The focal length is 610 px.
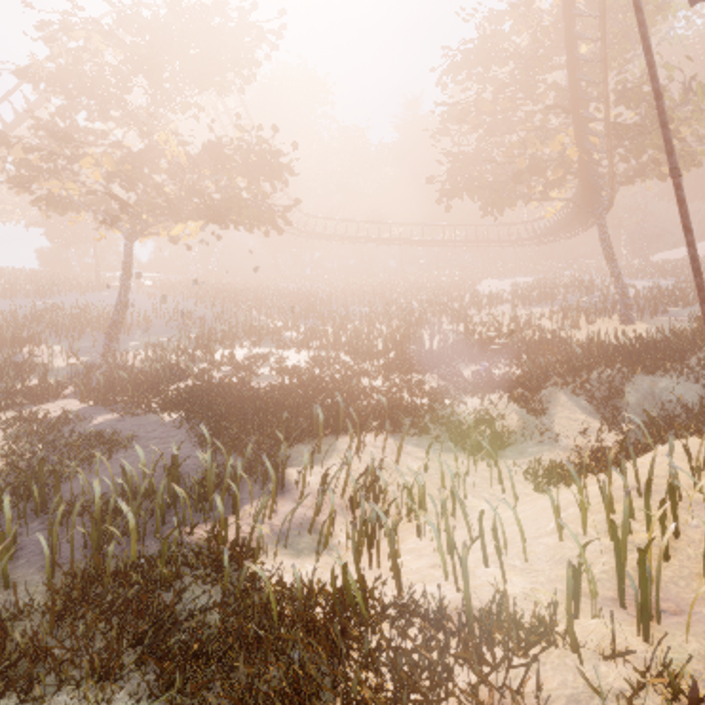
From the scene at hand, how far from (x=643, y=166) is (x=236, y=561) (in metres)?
31.1

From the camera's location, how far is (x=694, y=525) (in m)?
8.38

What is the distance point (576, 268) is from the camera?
59.3 meters

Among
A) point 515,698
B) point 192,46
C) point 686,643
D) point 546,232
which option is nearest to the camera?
point 515,698

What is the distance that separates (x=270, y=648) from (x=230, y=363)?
19849 mm

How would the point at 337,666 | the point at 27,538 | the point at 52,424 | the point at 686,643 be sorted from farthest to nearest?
the point at 52,424 > the point at 27,538 > the point at 337,666 > the point at 686,643

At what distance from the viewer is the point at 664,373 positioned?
55.9 feet

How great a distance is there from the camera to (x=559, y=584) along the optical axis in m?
7.63

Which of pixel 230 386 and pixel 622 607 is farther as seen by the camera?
pixel 230 386

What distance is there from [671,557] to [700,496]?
2.00 metres

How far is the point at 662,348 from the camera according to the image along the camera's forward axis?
65.5ft

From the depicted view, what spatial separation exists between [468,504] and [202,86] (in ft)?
62.9

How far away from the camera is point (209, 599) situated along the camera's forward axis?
852 cm

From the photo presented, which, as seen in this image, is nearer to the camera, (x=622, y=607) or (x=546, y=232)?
(x=622, y=607)

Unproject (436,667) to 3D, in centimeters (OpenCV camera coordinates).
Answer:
(82, 285, 600)

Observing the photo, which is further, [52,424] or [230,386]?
[230,386]

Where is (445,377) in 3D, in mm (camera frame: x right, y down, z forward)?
(3465, 790, 22056)

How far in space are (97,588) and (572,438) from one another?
11.1 meters

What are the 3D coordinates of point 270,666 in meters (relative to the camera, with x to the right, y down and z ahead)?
(-0.85, 3.47, 7.59)

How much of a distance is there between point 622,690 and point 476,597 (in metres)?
2.48

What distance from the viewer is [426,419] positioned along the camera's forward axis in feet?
55.3

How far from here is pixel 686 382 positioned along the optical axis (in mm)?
17184

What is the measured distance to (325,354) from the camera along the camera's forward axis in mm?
27013
